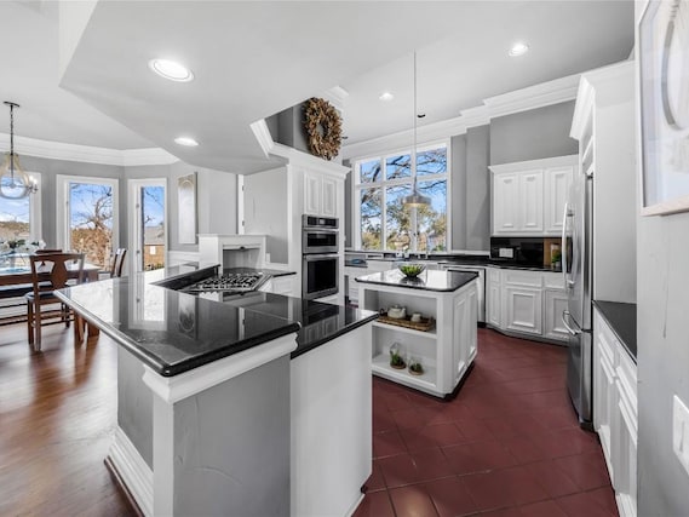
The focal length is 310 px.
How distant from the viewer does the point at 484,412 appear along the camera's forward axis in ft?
7.34

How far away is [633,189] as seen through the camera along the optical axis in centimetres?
179

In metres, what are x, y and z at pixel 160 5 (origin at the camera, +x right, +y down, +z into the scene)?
(-0.67, -0.92, 1.17)

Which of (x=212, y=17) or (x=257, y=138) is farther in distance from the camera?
(x=257, y=138)

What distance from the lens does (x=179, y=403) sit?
2.20ft

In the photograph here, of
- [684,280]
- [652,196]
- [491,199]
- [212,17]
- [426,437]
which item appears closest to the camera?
[684,280]

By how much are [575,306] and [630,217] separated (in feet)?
2.33

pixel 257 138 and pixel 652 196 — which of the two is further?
pixel 257 138

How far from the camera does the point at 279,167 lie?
3725 mm

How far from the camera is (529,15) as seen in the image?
8.51 ft

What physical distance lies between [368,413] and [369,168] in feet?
18.4

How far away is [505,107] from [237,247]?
156 inches

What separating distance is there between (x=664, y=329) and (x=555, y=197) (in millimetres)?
3753

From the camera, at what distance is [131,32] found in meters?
1.32

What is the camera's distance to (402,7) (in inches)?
45.1

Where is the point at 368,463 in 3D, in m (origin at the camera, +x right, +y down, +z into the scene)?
(0.13, 1.02, 1.56)

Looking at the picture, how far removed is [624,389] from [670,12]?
1260mm

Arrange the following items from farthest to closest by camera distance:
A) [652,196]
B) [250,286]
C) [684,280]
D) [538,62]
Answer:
[538,62] > [250,286] > [652,196] > [684,280]

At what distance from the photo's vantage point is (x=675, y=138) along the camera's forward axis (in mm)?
573

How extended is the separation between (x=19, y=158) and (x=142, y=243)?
214 cm

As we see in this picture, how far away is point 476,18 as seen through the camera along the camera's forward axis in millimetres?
1212

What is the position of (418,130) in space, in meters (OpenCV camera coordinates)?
(1.30, -2.24, 5.41)

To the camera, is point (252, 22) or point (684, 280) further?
point (252, 22)
